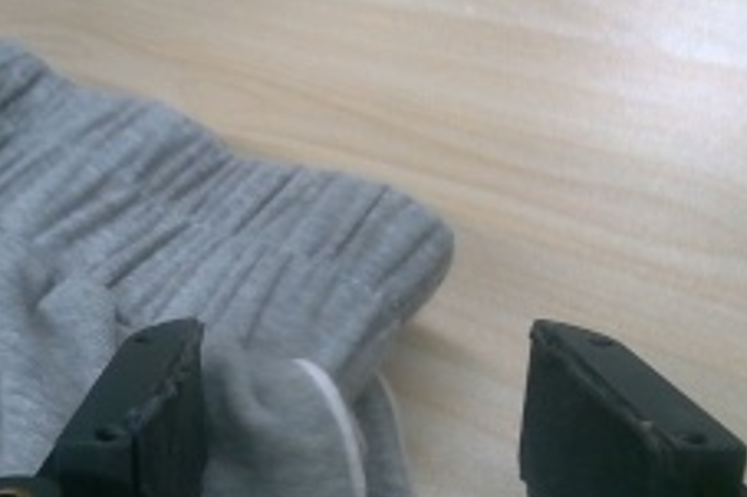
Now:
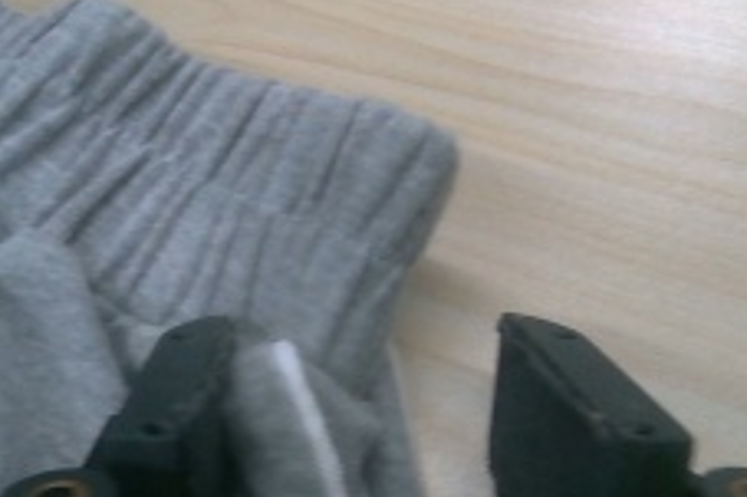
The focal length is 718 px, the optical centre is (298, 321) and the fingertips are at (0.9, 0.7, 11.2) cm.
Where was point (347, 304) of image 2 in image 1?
[363, 337]
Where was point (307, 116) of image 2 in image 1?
[335, 187]
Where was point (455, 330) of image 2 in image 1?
[450, 383]
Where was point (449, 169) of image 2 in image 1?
[450, 244]
